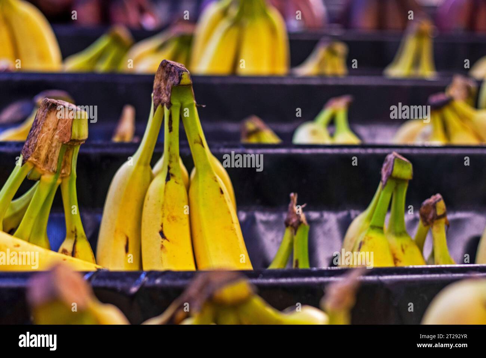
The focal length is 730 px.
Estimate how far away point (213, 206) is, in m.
0.574
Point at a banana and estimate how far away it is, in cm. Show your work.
Pixel: (206, 185)
Opposite edges: (171, 61), (226, 267)
Span in the image = √((226 − 171)² + (267 − 61)²) = 213 px
Real span ≈ 16.5 cm
Distance from the camera = focal length × real span / span in the image = 730 × 16.5 / 213 = 56.5 cm
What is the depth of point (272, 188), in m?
0.758
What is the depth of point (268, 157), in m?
0.753
